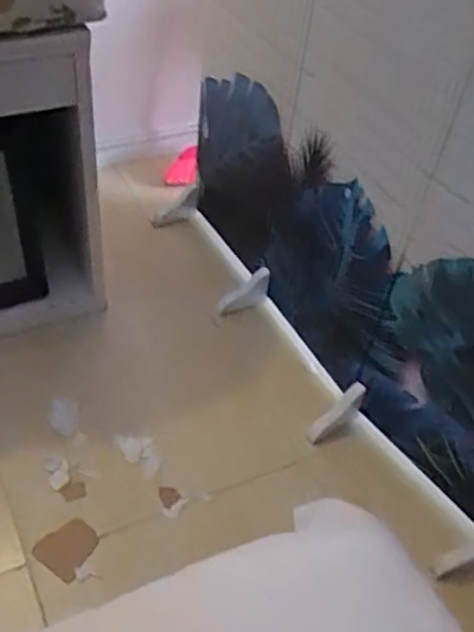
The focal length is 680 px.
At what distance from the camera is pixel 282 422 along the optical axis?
1465 millimetres

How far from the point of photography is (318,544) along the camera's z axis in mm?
793

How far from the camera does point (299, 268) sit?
1.537 meters

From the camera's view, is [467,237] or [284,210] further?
[284,210]

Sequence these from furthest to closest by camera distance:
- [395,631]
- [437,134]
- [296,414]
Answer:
[296,414]
[437,134]
[395,631]

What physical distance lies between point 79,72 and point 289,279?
0.665 meters

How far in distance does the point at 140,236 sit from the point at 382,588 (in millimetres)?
1223

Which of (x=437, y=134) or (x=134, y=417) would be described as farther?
(x=134, y=417)

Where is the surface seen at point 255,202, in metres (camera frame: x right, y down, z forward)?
(0.040, -0.266, 1.617)

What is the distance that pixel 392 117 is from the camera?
111.7 centimetres

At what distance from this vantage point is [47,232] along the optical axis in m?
1.413

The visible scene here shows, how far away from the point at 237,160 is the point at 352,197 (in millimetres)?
466

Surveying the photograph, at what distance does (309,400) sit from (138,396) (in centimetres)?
40.6

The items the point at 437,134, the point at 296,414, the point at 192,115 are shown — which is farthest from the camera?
the point at 192,115

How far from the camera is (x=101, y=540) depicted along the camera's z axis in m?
1.211

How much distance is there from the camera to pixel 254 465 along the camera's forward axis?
4.717 feet

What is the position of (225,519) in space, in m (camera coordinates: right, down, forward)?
(-0.023, 0.392, 1.284)

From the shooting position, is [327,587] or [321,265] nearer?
[327,587]

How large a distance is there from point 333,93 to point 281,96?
0.202 meters

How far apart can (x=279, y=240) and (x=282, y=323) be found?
19.1 cm

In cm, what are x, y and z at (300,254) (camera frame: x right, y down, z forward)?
(13.7, -13.4, 151.3)

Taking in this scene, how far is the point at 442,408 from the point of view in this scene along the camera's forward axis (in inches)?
49.63

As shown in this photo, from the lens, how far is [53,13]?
1041 millimetres
